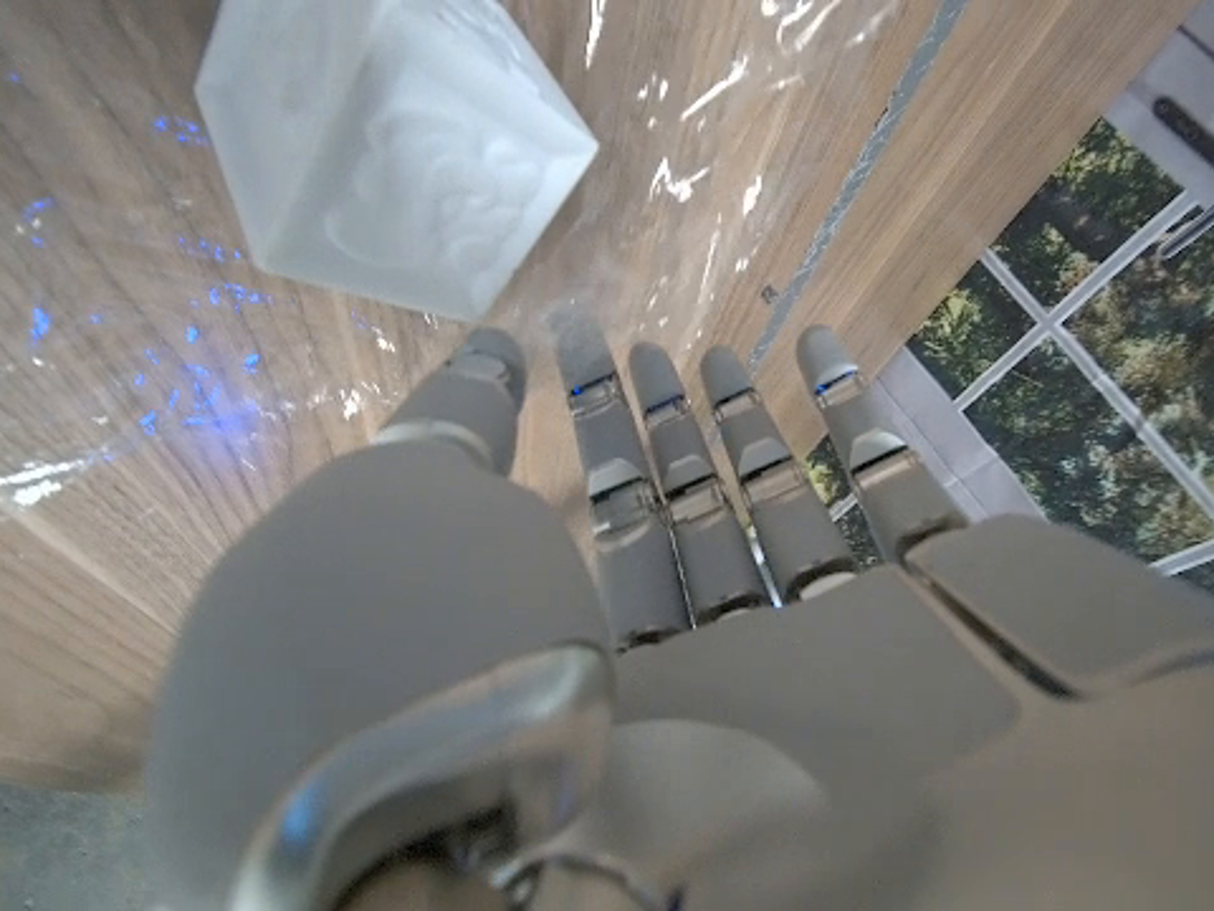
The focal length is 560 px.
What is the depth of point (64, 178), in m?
0.123
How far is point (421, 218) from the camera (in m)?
0.116
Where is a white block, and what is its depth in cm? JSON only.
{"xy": [403, 140], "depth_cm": 10.3}
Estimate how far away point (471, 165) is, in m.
0.113
